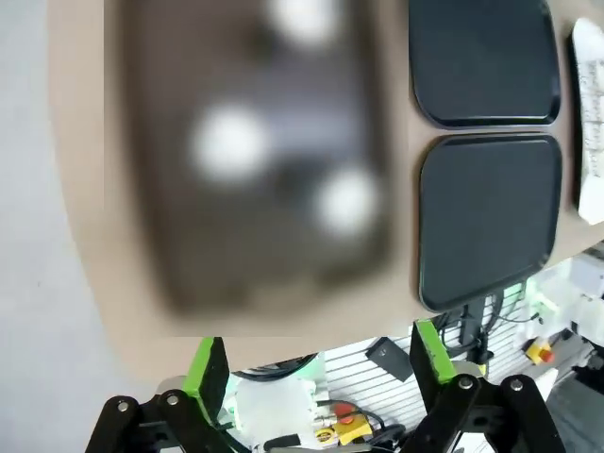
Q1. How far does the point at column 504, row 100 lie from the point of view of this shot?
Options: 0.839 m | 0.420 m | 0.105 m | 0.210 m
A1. 0.420 m

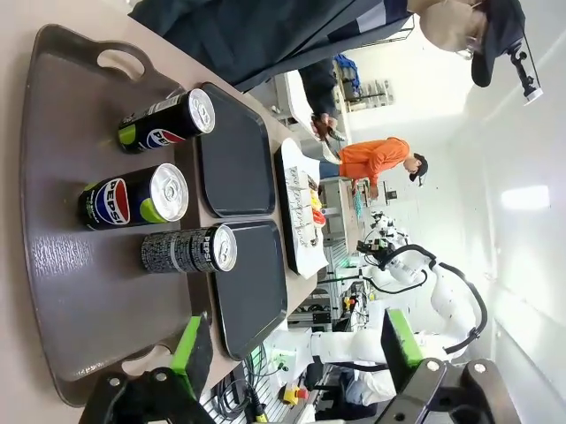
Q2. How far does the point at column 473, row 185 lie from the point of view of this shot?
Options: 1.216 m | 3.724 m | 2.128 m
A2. 3.724 m

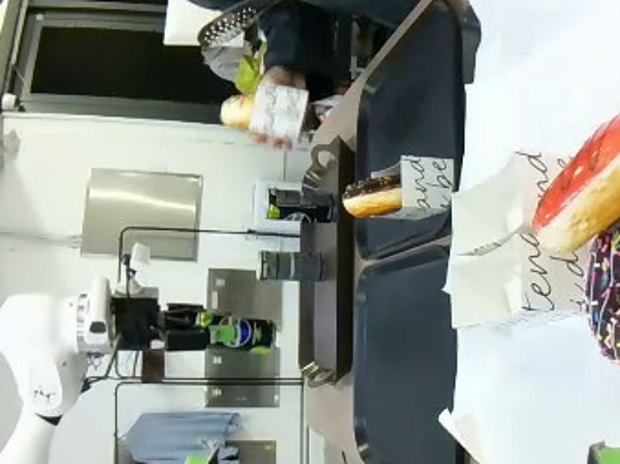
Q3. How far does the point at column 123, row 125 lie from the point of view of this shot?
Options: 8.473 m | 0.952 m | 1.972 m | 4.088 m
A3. 4.088 m

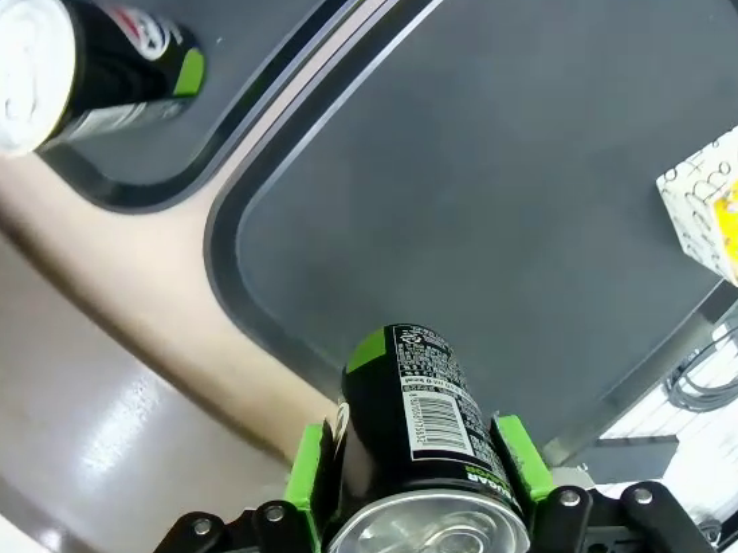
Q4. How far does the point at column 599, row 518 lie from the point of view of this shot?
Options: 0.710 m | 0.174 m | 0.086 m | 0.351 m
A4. 0.086 m

